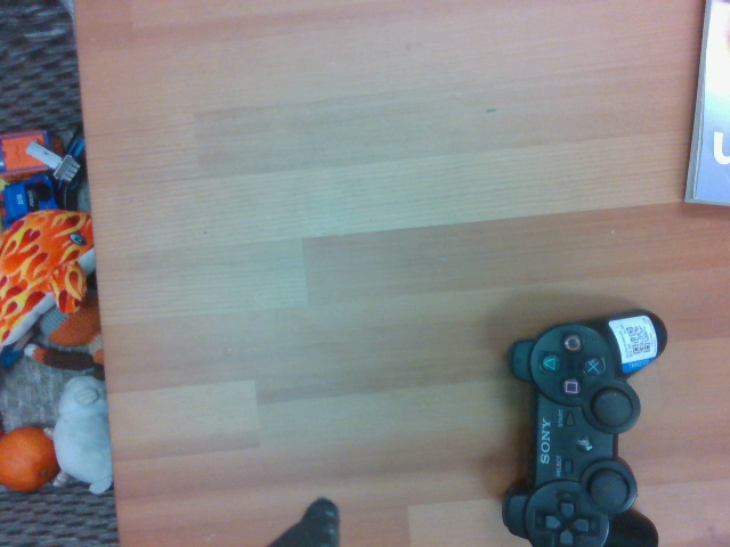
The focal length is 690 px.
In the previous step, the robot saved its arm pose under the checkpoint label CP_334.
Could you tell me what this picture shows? A wooden tabletop seen from above holds a black Sony game controller and the edge of a printed item, with colourful toys and an orange fruit lying on a grey surface to the left.
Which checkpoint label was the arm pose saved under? CP_334
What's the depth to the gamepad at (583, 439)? 36.5 cm
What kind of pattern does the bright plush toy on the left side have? It has a flame pattern in orange, red and yellow.
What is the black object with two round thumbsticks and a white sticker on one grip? It is a Sony game controller.
